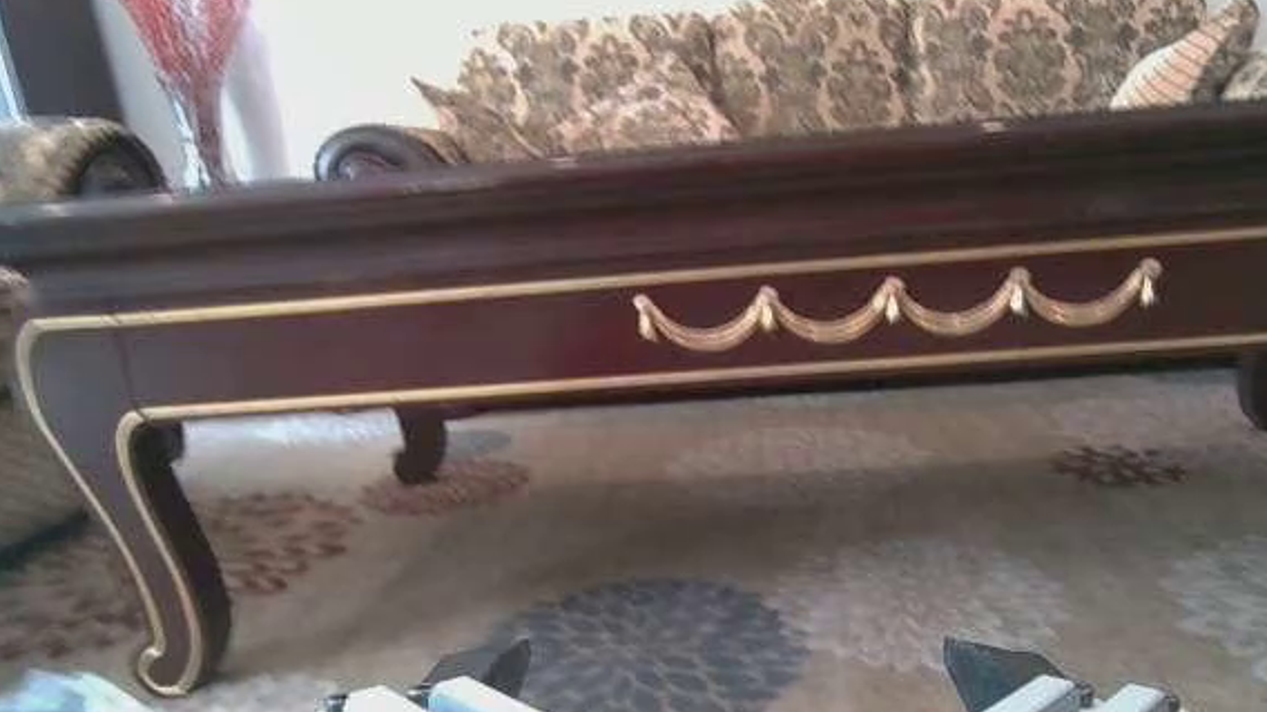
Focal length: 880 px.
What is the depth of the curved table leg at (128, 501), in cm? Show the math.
Physical size ≈ 39.8 cm
Edge pixels: (53, 319), (203, 682)
Size in the image = sqrt((203 - 53)^2 + (682 - 319)^2) = 393 px
Distance = focal length * physical size / size in the image = 880 * 39.8 / 393 = 89.1 cm
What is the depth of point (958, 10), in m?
2.28
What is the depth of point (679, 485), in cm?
145.8
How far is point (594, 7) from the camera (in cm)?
259.5
